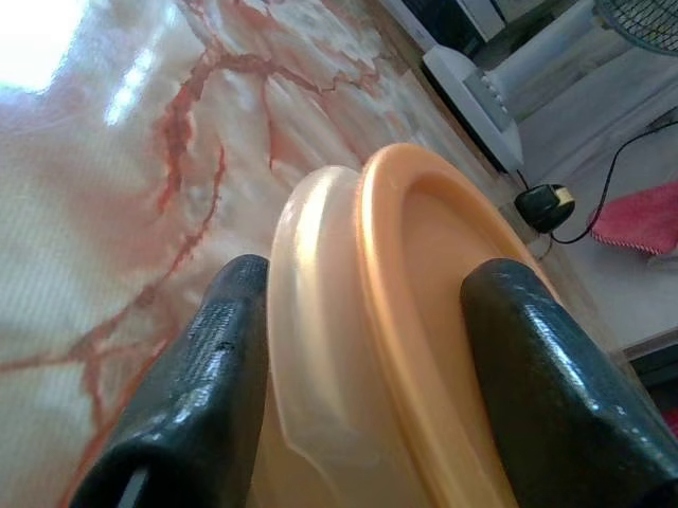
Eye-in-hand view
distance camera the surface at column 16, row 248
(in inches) It's 3.4in away.
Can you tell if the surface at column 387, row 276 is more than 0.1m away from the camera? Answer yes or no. No
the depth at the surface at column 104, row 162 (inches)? About 4.6in from the camera.
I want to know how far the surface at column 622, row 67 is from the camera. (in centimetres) 80.3cm from the camera.
